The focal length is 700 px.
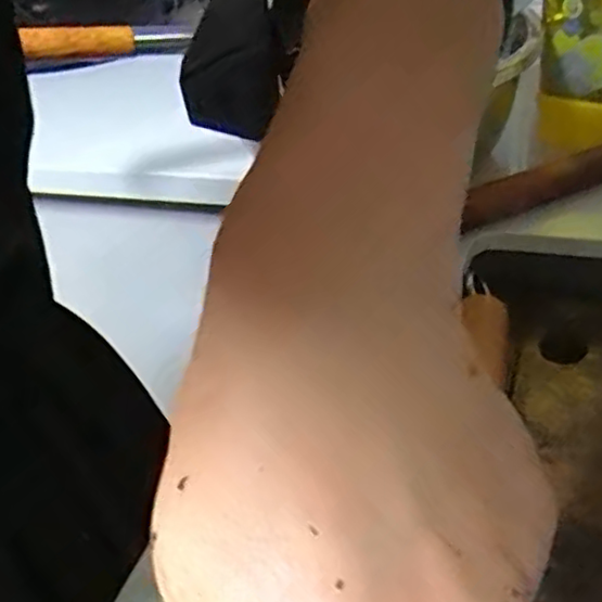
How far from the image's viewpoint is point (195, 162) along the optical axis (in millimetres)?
585

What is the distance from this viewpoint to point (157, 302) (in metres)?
0.654

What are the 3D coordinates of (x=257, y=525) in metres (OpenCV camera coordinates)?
(-0.007, 0.039, 0.125)

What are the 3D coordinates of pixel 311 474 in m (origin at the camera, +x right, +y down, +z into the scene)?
(0.003, 0.030, 0.125)

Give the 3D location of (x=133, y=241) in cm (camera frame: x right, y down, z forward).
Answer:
(-14.5, -5.4, 65.4)

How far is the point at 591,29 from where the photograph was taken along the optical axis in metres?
0.464

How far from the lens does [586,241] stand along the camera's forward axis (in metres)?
0.448

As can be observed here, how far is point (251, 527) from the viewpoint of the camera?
12.6 cm

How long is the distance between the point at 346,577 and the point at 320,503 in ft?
0.042

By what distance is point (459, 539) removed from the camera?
4.82 inches

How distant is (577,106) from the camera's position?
0.500 m

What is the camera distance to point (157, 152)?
0.600 meters

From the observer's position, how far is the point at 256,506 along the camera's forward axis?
12.6cm
